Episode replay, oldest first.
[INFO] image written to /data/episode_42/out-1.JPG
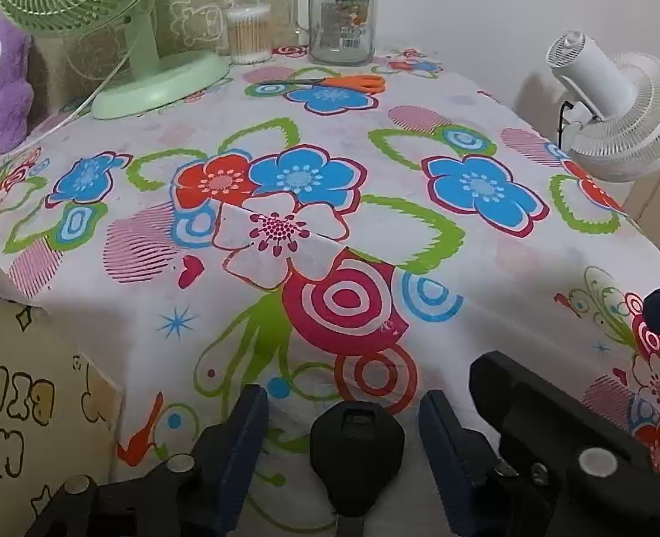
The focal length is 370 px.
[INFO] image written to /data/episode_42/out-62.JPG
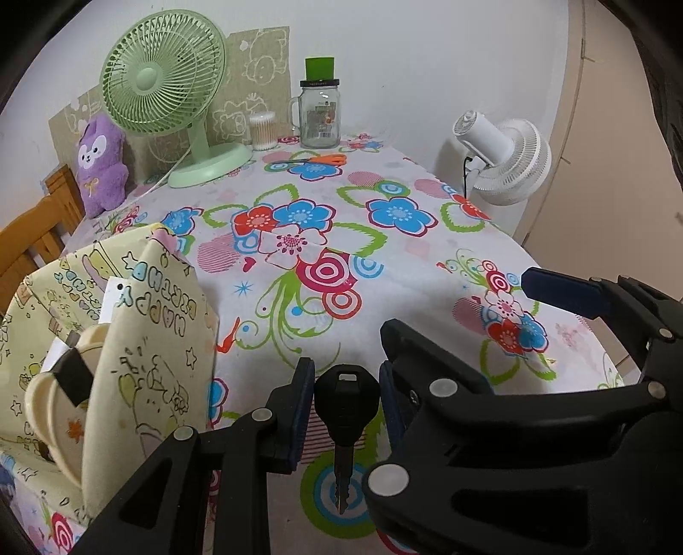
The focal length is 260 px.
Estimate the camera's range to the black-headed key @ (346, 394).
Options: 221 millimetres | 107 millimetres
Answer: 107 millimetres
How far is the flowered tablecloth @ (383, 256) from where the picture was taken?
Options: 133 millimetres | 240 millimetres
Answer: 240 millimetres
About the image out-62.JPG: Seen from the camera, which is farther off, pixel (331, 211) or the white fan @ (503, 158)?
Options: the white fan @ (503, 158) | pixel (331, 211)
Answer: the white fan @ (503, 158)
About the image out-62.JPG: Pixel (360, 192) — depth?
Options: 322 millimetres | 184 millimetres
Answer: 322 millimetres
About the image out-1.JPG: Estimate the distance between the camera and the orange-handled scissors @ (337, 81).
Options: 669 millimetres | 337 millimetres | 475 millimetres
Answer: 337 millimetres
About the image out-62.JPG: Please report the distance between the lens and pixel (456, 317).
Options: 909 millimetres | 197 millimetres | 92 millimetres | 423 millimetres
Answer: 197 millimetres
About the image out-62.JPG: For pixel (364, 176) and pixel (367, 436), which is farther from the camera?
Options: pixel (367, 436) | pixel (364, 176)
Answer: pixel (364, 176)
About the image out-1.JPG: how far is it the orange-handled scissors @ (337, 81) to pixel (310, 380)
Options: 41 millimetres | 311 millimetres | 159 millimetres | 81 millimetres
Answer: 311 millimetres
